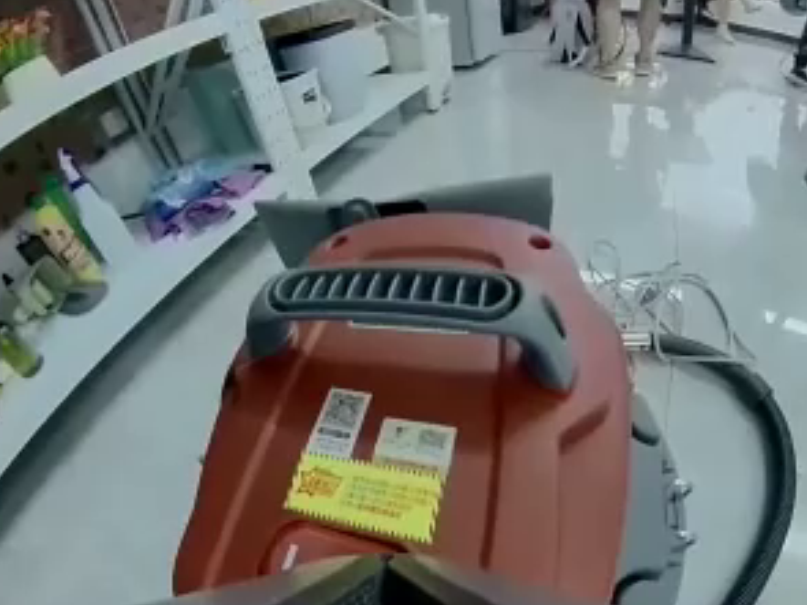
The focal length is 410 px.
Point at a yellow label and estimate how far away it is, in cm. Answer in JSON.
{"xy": [392, 502], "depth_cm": 14.6}
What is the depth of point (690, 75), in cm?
170.7
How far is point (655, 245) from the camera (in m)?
0.814
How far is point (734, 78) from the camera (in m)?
1.658
